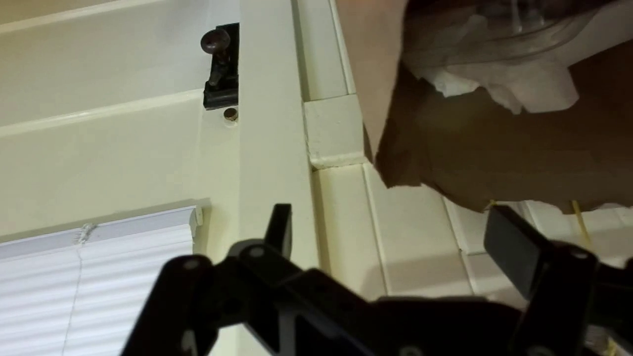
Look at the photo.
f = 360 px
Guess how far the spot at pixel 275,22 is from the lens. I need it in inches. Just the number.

22.3

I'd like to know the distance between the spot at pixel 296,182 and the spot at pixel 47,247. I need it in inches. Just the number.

14.8

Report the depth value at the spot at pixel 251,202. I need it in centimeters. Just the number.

40.6

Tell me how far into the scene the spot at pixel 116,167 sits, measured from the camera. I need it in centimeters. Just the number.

62.8

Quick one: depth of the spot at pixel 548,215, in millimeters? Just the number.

379

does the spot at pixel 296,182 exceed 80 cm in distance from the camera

no

